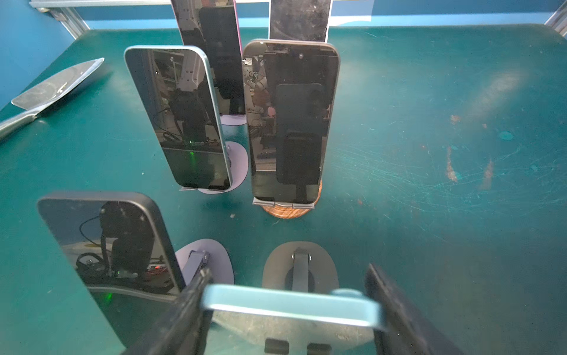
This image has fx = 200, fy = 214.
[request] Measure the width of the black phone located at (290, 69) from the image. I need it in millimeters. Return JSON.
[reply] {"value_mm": 69}
